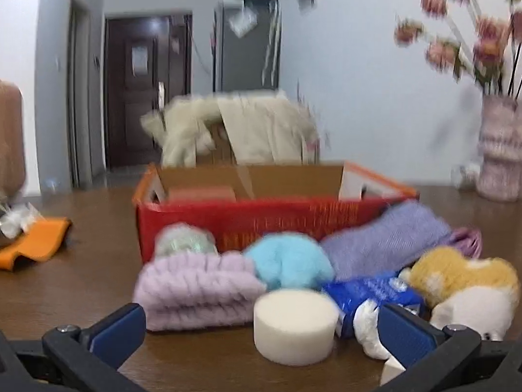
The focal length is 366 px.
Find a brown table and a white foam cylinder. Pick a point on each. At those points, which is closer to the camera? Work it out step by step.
Brown table: at (69, 281), depth: about 33.3 cm
White foam cylinder: at (295, 328), depth: about 23.1 cm
Comparison: 23.1 < 33.3
Answer: white foam cylinder
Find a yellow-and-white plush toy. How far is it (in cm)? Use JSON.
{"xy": [465, 287], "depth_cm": 25.4}
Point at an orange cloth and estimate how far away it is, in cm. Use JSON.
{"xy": [25, 243], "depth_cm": 39.3}
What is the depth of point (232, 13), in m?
2.79
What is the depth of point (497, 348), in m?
0.08
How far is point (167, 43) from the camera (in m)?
4.29
